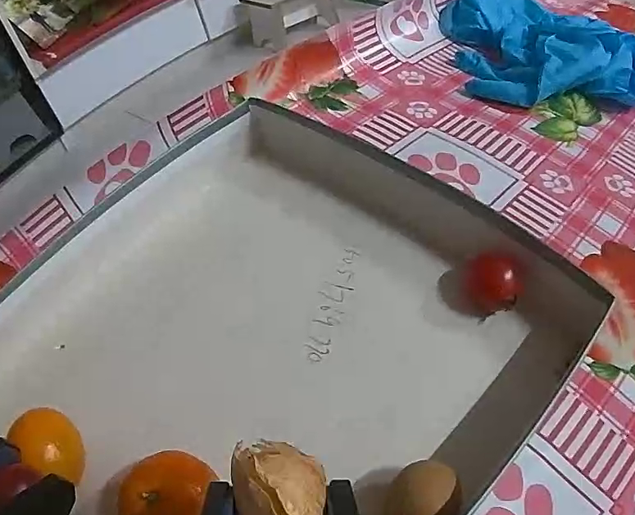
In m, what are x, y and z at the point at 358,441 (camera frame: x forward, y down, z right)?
(0.175, 0.067, 0.016)

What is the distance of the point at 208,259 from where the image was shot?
0.790 ft

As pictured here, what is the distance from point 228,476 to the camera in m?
0.171

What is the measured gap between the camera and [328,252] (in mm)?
234

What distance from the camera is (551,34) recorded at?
1.091 ft

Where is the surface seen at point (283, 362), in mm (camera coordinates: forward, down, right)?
(200, 42, -14)

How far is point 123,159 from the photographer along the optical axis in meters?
0.260

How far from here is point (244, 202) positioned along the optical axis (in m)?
0.263

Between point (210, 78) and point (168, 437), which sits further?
point (210, 78)

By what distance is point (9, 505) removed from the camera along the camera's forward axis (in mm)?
113

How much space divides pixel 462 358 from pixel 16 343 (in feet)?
0.692

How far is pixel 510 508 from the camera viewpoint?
0.155 meters

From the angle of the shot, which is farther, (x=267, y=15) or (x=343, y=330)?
(x=267, y=15)

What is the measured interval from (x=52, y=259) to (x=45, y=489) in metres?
0.128

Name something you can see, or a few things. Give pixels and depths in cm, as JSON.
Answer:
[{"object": "papery tan husked fruit", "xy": [278, 499], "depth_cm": 9.6}]

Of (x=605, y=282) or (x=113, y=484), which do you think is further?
(x=605, y=282)

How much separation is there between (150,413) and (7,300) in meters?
0.094
